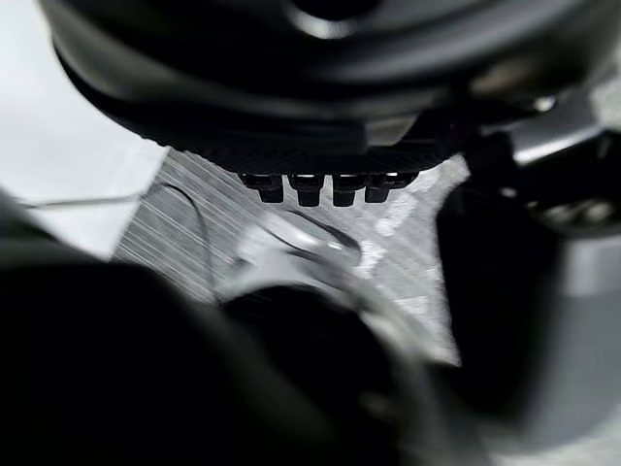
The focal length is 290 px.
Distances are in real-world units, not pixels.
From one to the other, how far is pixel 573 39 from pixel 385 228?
64.6cm

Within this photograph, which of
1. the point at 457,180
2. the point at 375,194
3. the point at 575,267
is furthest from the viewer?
the point at 457,180

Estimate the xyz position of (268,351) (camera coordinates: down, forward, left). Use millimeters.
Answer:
(20, 56, 11)

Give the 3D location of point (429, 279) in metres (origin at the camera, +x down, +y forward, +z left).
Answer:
(0.074, 0.685, -0.252)

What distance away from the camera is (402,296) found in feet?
2.290

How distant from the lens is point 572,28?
3.3 centimetres

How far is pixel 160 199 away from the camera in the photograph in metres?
0.683

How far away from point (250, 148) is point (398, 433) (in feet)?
0.187

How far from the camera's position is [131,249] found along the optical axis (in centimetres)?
71.6

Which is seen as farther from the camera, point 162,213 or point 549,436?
point 162,213

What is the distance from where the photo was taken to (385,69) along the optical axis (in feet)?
0.126

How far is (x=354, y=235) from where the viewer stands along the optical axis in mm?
680

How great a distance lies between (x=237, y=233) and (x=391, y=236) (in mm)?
362

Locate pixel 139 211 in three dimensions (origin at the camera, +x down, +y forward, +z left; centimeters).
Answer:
(-8.9, 69.5, 44.3)

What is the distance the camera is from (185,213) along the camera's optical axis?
2.238ft

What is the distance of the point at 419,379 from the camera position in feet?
0.166

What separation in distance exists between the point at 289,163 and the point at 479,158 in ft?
0.124

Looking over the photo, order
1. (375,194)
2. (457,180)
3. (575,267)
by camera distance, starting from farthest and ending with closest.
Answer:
(457,180) > (375,194) > (575,267)

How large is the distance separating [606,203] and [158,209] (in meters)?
0.785

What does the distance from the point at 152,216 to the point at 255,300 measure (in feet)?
2.331

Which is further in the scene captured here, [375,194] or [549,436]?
[375,194]

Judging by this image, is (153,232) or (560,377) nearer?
(560,377)

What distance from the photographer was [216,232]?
2.241ft
